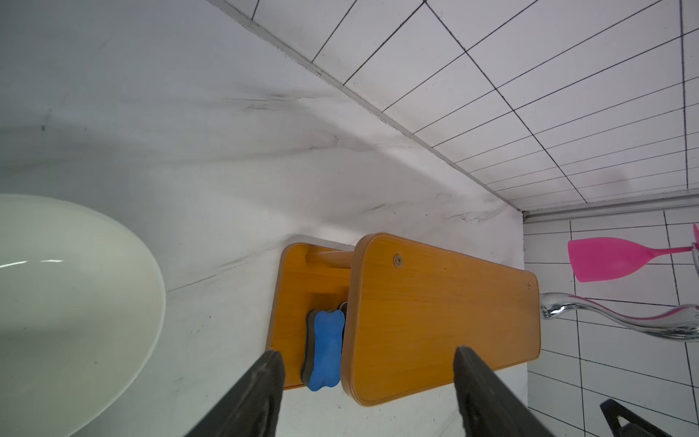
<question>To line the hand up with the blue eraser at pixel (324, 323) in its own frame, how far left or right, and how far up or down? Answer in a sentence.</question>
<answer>The sideways and vertical offset from the gripper's axis to the blue eraser at pixel (324, 323) is 1.5 in to the left and 4.6 in down.</answer>
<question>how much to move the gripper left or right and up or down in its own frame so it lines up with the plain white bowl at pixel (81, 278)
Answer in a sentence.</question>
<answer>Aligning the claw with the plain white bowl at pixel (81, 278) in the tool frame takes 7.7 in to the left and 0.9 in down.</answer>
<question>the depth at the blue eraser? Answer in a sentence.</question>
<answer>The blue eraser lies at roughly 10.0 in from the camera.</answer>
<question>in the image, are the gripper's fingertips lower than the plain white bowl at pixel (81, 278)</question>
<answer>Yes.</answer>
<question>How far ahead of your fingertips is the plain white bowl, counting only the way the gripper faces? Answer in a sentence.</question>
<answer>Depth-wise, along the approach, the plain white bowl lies in front of the fingers by 2.9 in.</answer>
